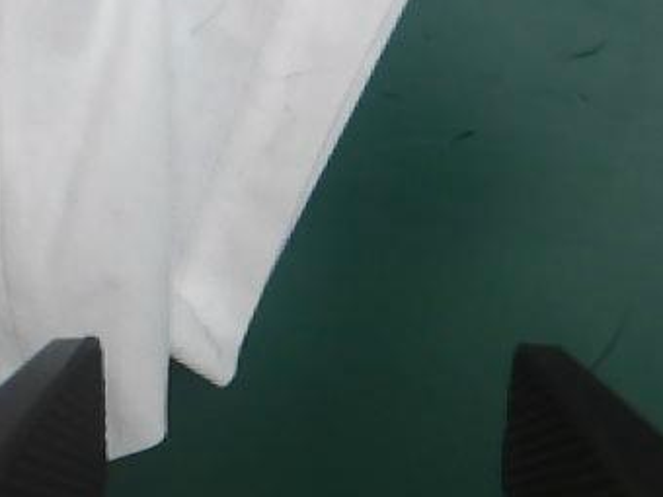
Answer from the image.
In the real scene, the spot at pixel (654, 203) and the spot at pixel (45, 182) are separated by 13.8cm, point to point.
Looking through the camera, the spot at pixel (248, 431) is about 23.7cm away.
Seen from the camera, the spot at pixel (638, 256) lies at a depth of 22.3cm.
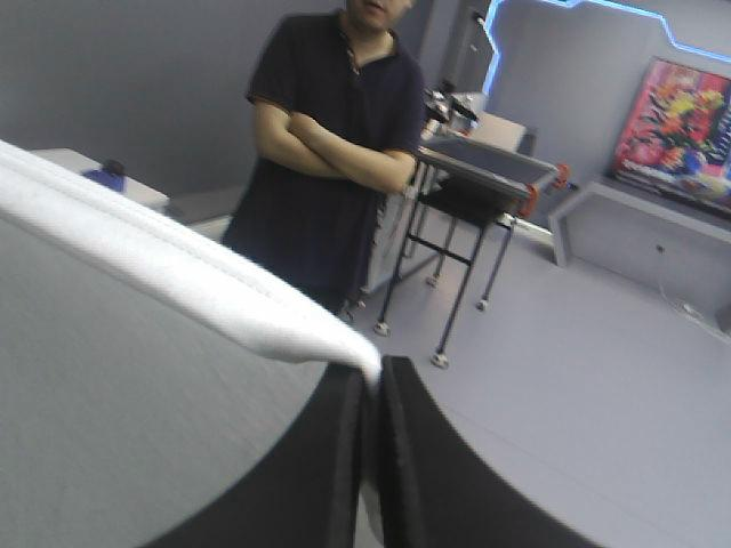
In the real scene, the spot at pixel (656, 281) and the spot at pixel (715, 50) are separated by 116.2cm, point to point.
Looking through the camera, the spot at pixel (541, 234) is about 321.6cm away.
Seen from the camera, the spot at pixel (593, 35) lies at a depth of 303.4cm.
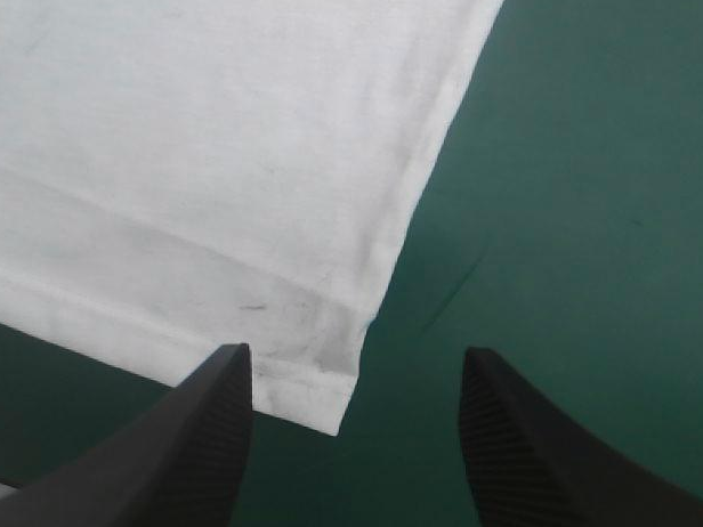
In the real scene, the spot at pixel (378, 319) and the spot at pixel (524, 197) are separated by 7.3cm, point to point.
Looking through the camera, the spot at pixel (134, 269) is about 21.2cm away.
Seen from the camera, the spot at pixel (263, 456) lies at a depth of 22.6cm.
